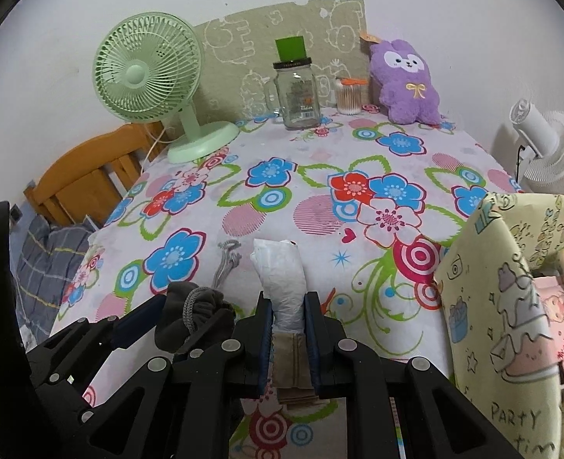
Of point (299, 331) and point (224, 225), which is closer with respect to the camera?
point (299, 331)

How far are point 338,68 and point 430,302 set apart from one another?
0.531 m

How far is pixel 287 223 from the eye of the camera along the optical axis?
25.6cm

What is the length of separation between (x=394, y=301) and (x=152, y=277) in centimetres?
24.8

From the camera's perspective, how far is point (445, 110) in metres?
0.482

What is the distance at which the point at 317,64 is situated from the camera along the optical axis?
457 millimetres

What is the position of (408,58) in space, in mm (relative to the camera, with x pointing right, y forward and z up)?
(260, 350, 361)

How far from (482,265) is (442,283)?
0.057 metres

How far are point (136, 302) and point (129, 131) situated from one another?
1.781ft

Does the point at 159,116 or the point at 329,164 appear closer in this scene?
the point at 329,164

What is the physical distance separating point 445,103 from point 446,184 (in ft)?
1.395

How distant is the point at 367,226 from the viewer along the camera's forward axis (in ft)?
0.758

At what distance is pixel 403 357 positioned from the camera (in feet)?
0.445

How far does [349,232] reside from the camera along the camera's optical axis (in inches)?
9.01

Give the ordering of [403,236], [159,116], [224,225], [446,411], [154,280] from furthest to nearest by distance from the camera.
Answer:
[159,116] → [224,225] → [154,280] → [403,236] → [446,411]

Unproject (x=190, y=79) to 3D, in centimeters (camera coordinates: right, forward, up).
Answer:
(-15.4, 32.5, 25.3)

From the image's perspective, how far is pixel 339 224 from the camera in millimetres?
239

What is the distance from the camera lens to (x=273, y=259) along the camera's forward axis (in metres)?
0.128

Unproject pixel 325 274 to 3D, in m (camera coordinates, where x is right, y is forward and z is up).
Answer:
(0.037, 0.202, -0.038)

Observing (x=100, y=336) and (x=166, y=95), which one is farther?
(x=166, y=95)

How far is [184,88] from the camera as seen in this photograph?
1.091 ft

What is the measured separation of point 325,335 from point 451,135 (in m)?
0.459

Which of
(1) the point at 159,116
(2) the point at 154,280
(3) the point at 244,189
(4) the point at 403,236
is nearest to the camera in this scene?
(4) the point at 403,236
